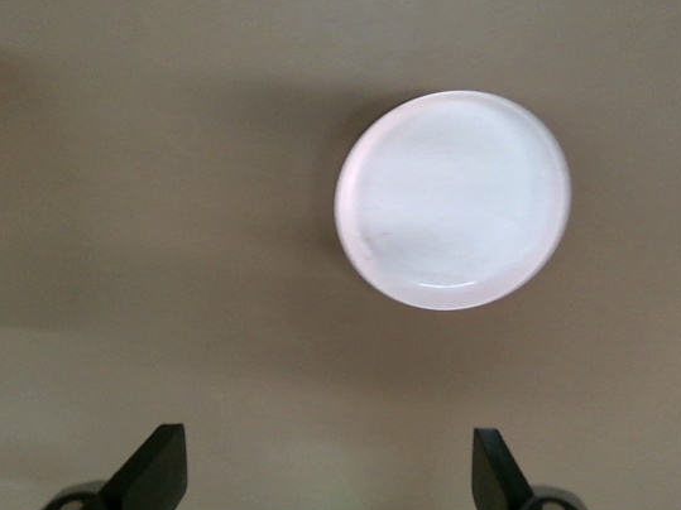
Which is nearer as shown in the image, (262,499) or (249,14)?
(249,14)

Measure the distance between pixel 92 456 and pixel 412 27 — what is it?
1.828 feet

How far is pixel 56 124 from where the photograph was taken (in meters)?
0.412

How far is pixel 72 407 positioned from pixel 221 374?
0.575 feet

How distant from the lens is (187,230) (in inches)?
17.35

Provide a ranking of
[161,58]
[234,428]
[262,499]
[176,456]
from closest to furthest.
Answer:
[176,456], [161,58], [234,428], [262,499]

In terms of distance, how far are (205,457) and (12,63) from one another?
421mm

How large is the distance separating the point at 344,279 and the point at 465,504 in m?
0.318

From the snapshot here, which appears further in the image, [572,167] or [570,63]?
[572,167]

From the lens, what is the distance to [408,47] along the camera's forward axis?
366 millimetres

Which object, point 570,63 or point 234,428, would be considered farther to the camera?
point 234,428

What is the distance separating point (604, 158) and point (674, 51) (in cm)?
8.8

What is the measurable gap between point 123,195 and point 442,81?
0.285 metres

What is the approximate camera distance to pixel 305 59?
14.80 inches

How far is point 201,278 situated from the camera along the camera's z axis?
0.459 metres

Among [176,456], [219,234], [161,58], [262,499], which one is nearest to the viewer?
[176,456]

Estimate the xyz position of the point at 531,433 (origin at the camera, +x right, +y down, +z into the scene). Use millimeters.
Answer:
(202, 189, 503)

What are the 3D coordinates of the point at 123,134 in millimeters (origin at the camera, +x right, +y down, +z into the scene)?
(-178, -99, 411)

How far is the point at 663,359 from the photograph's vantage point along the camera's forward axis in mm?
455

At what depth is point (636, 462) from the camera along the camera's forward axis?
0.509m

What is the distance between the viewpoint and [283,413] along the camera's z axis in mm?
516

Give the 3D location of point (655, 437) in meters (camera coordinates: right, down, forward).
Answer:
(0.333, 0.193, 0.493)

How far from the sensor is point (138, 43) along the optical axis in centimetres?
38.1
